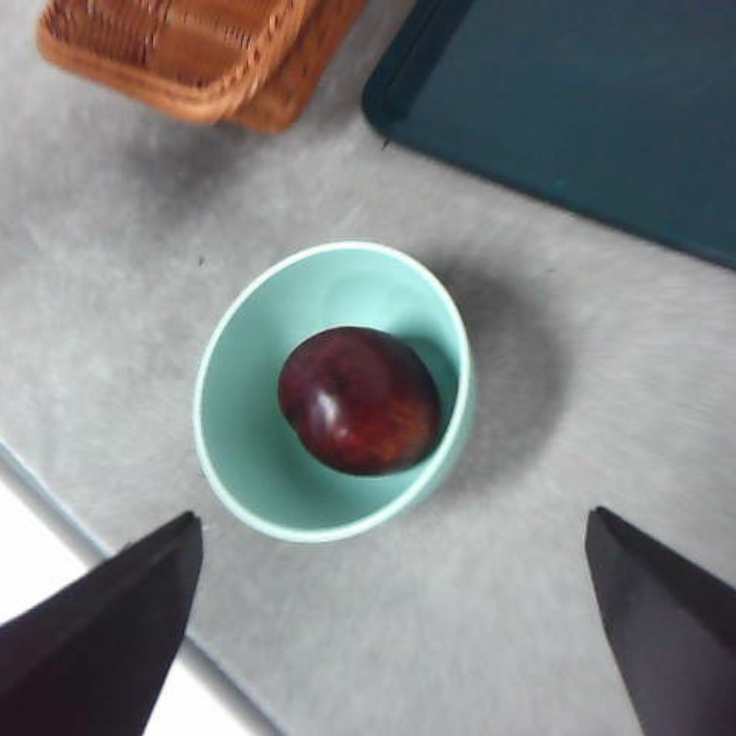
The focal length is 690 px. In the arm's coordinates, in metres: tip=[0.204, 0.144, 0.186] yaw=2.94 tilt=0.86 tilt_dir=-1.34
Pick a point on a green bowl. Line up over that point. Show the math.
Green bowl: at (362, 284)
Spot straight below the gripper: (580, 595)
Error right in the image ≈ -0.073 m
Error up in the image ≈ 0.125 m
Image right, in the arm's axes = (cos(yaw), sin(yaw)) = (cos(2.94), sin(2.94)) = (-0.980, 0.200)
Image up, in the arm's axes = (-sin(yaw), cos(yaw)) = (-0.200, -0.980)
Move = error right × image right + error up × image up = -0.073 × (-0.980, 0.200) + 0.125 × (-0.200, -0.980) = (0.047, -0.137) m
Goal = tip + move = (0.204, 0.144) + (0.047, -0.137) = (0.251, 0.007) m
Length of the move = √(0.047² + (-0.137)²) = 0.145 m
Already lined up (within 0.02 m)? 0.145 ≥ 0.02, so no
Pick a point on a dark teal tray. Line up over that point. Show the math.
Dark teal tray: at (704, 126)
Spot straight below the gripper: (580, 595)
Error right in the image ≈ 0.069 m
Error up in the image ≈ 0.187 m
Image right, in the arm's axes = (cos(yaw), sin(yaw)) = (cos(2.94), sin(2.94)) = (-0.980, 0.200)
Image up, in the arm's axes = (-sin(yaw), cos(yaw)) = (-0.200, -0.980)
Move = error right × image right + error up × image up = 0.069 × (-0.980, 0.200) + 0.187 × (-0.200, -0.980) = (-0.105, -0.169) m
Goal = tip + move = (0.204, 0.144) + (-0.105, -0.169) = (0.099, -0.025) m
Length of the move = √((-0.105)² + (-0.169)²) = 0.199 m
Already lined up (within 0.02 m)? 0.199 ≥ 0.02, so no
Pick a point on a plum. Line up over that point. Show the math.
Plum: at (359, 399)
Spot straight below the gripper: (580, 595)
Error right in the image ≈ -0.065 m
Error up in the image ≈ 0.067 m
Image right, in the arm's axes = (cos(yaw), sin(yaw)) = (cos(2.94), sin(2.94)) = (-0.980, 0.200)
Image up, in the arm's axes = (-sin(yaw), cos(yaw)) = (-0.200, -0.980)
Move = error right × image right + error up × image up = -0.065 × (-0.980, 0.200) + 0.067 × (-0.200, -0.980) = (0.050, -0.079) m
Goal = tip + move = (0.204, 0.144) + (0.050, -0.079) = (0.254, 0.065) m
Length of the move = √(0.050² + (-0.079)²) = 0.093 m
Already lined up (within 0.02 m)? 0.093 ≥ 0.02, so no
